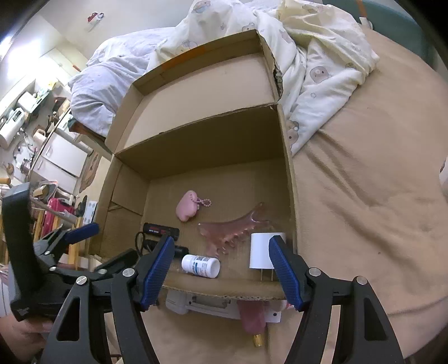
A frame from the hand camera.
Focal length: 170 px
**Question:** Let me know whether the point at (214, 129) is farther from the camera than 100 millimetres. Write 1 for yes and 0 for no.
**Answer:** 1

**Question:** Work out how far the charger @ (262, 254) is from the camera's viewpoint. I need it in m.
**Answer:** about 0.181 metres

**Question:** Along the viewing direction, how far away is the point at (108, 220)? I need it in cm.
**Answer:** about 24.1 centimetres

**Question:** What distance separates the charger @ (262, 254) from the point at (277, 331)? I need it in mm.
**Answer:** about 103 millimetres

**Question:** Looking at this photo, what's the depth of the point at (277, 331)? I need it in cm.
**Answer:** about 14.8 centimetres

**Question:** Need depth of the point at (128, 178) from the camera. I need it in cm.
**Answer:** about 29.0 centimetres

